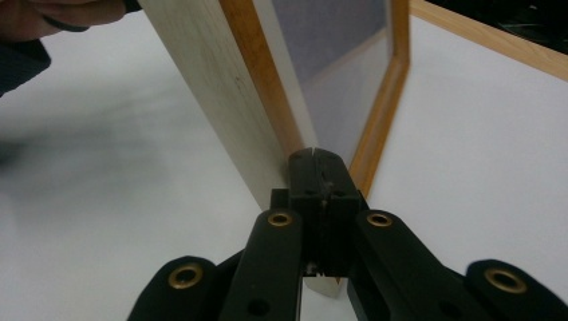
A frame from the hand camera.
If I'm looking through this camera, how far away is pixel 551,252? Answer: ~18.3 centimeters
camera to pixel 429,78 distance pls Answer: ~30.0 centimeters
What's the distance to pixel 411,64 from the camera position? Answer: ~31.7 centimeters
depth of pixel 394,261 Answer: ~5.8 centimeters
